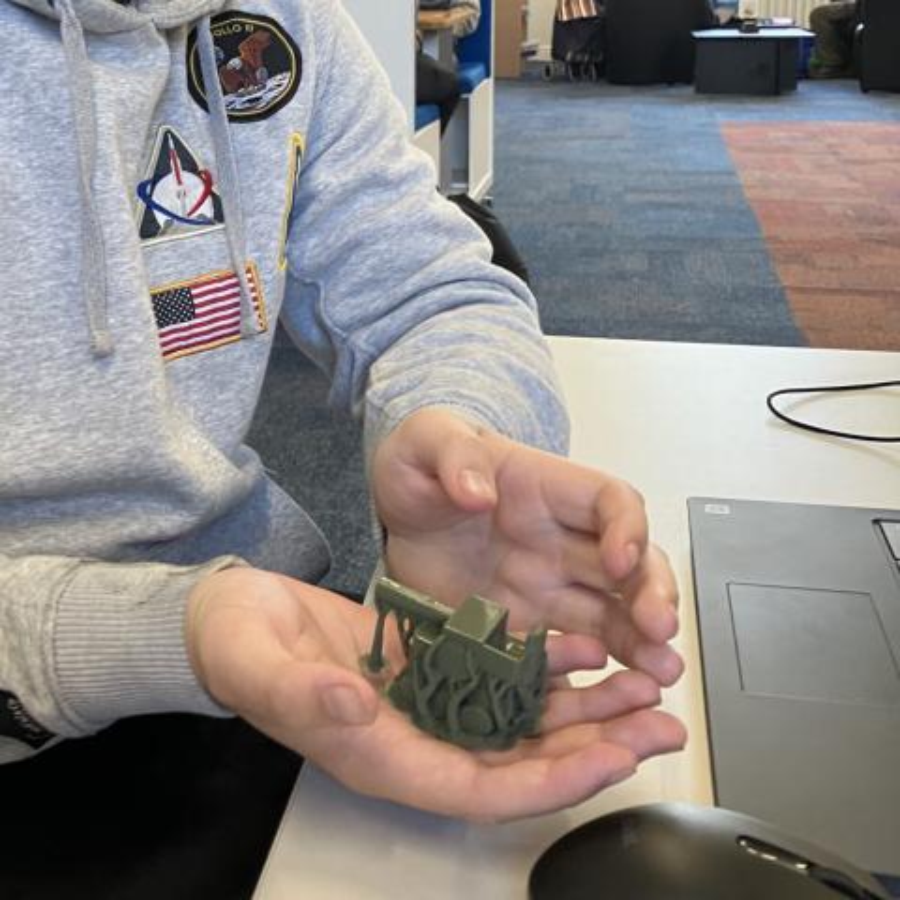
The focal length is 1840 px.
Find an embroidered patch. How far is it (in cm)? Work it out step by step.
Position in the image: (289, 194)
Endpoints: (282, 269), (297, 134)
Apparent size = √((297 − 282)² + (269 − 134)²) = 136 px
Real size ≈ 6.9 cm
Depth = focal length × real size / apparent size = 1840 × 6.9 / 136 = 93.4 cm
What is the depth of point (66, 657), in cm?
70.4
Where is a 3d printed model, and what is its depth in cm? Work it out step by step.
Position in the image: (462, 668)
Endpoints: (375, 604), (537, 724)
Apparent size = √((537 − 375)² + (724 − 604)²) = 202 px
Real size ≈ 7.2 cm
Depth = focal length × real size / apparent size = 1840 × 7.2 / 202 = 65.6 cm
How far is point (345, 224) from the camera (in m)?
0.948
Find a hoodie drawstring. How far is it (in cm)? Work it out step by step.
Position in the image: (227, 173)
Endpoints: (205, 15), (250, 330)
Apparent size = √((250 − 205)² + (330 − 15)²) = 318 px
Real size ≈ 15.6 cm
Depth = focal length × real size / apparent size = 1840 × 15.6 / 318 = 90.3 cm
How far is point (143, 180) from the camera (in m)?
0.876
